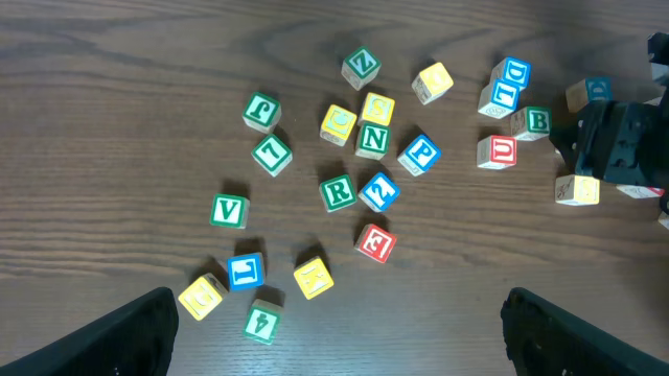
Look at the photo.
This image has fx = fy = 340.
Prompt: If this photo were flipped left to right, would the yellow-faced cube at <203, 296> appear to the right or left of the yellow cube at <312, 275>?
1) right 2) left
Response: 1

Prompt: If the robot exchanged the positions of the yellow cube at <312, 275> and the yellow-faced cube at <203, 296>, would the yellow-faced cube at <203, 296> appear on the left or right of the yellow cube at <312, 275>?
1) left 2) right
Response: 2

